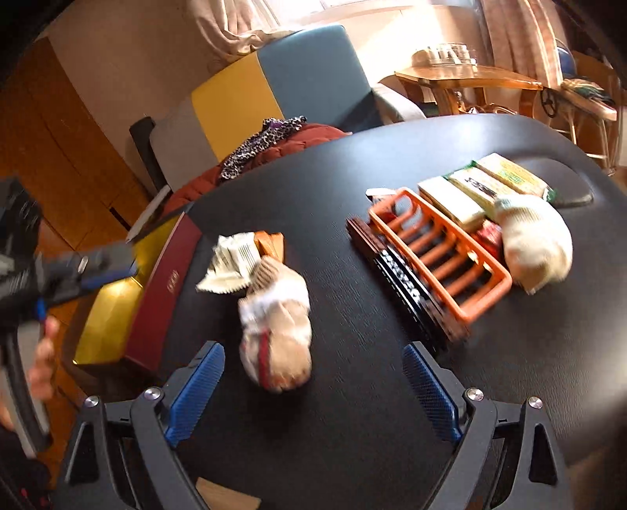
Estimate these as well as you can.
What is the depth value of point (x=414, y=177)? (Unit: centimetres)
around 27.5cm

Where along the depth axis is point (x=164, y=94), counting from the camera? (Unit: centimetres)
around 90.6cm

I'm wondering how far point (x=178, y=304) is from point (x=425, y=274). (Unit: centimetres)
around 30.8cm

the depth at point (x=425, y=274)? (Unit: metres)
around 0.157m

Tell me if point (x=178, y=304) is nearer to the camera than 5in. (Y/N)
N

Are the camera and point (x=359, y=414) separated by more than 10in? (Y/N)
N

